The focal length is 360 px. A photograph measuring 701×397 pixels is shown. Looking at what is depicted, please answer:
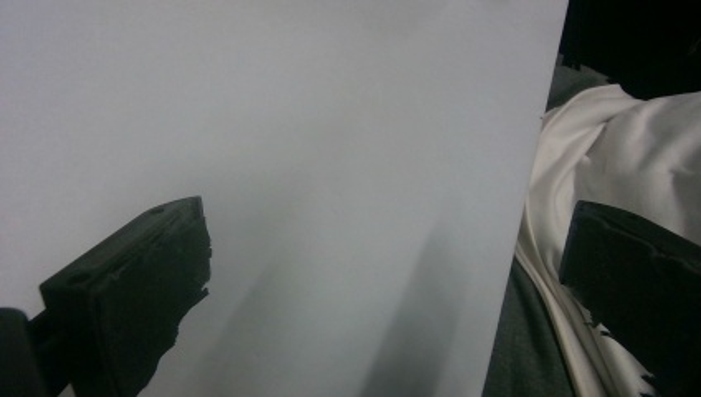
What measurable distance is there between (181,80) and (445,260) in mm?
143

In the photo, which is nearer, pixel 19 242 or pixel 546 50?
pixel 19 242

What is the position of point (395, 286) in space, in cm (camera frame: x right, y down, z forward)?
(1.7, 3.3, 13.7)

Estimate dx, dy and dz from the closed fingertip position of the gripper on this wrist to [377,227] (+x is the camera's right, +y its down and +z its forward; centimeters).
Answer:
(0.2, 0.4, 3.5)

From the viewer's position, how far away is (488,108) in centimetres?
20.5

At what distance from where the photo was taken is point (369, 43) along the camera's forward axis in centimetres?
21.1

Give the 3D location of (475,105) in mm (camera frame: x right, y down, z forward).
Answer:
(71, -53, 204)

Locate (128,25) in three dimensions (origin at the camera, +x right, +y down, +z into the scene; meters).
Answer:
(-0.109, -0.085, 0.175)

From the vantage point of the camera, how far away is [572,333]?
0.185 metres

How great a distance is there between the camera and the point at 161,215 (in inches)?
3.06

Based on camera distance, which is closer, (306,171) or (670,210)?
(306,171)

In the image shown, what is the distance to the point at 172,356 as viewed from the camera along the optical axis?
0.355 ft

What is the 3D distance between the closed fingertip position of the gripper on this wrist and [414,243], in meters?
0.040

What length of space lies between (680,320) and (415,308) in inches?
3.23

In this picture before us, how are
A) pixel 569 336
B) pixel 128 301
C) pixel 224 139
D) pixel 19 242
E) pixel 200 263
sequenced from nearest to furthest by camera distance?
pixel 128 301, pixel 200 263, pixel 19 242, pixel 224 139, pixel 569 336

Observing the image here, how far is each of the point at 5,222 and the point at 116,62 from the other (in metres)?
0.083

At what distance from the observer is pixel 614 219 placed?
0.249 ft

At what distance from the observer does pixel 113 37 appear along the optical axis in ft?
0.553

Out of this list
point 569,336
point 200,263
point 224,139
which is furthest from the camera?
point 569,336

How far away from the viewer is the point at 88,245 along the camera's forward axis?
0.118 meters

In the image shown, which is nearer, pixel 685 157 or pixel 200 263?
pixel 200 263

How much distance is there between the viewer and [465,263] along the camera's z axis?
0.488ft

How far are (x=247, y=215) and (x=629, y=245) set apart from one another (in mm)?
116

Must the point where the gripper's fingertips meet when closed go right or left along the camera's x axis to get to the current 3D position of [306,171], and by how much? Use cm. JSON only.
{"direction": "left", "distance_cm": 2.8}

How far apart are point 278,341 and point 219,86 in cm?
11.8

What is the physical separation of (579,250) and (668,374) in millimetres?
27

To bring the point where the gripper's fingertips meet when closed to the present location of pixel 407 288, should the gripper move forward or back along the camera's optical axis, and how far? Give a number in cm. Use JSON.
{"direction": "forward", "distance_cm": 2.4}
